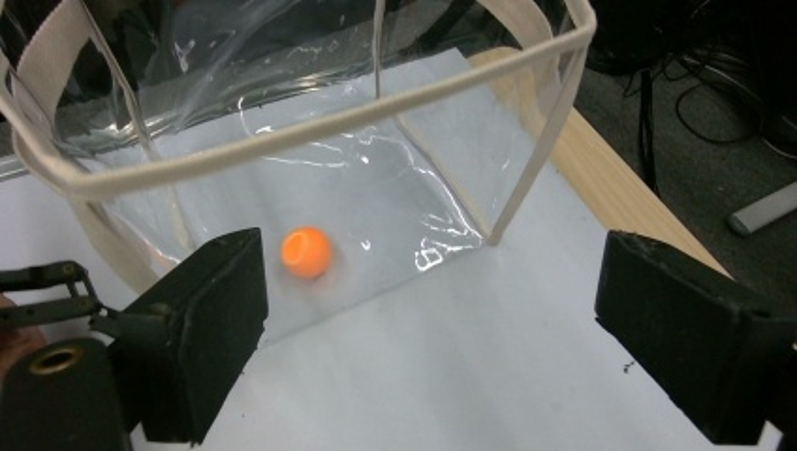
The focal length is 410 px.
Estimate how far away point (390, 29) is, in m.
0.37
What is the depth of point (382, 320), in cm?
33.1
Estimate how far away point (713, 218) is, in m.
1.19
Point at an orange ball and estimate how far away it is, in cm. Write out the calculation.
Pixel: (305, 243)
Endpoints: (281, 252), (331, 252)
Apparent size = 331 - 281 = 50 px
True size ≈ 4.0 cm
Depth = focal length * true size / apparent size = 410 * 4.0 / 50 = 32.8 cm
